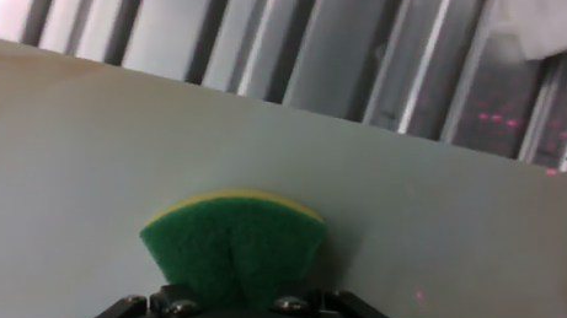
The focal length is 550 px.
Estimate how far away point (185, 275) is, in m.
0.173
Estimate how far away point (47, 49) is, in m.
0.266
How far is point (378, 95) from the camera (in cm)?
26.6
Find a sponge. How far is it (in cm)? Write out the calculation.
Pixel: (233, 241)
Edge pixels: (149, 251), (318, 247)
Apparent size = √((318 - 149)² + (251 - 247)²) = 169 px
Physical size ≈ 5.6 cm
Distance from the camera = focal length × physical size / apparent size = 550 × 5.6 / 169 = 18.2 cm
